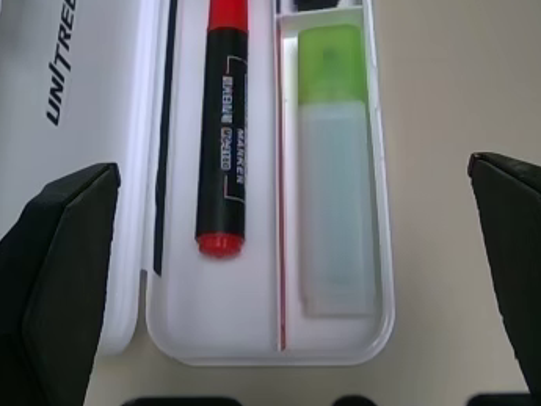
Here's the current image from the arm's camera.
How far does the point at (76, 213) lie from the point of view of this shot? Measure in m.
0.10 m
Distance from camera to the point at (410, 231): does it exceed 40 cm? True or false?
False
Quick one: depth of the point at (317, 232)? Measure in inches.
9 in
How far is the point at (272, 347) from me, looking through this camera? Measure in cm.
22 cm
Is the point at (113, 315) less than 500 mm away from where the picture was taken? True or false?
True
